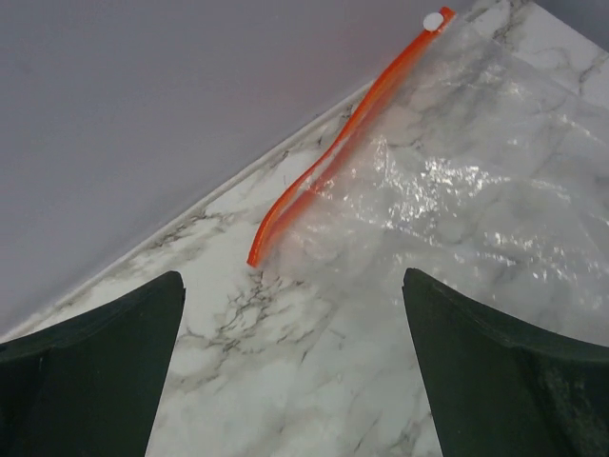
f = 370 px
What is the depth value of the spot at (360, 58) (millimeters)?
around 323 millimeters
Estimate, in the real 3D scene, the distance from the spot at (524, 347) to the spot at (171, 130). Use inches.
around 10.2 inches
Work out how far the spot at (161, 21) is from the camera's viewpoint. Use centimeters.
around 20.6 centimeters
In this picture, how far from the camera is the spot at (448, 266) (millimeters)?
around 274 millimeters
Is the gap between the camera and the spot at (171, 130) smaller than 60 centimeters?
yes
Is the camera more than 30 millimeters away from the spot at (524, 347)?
yes
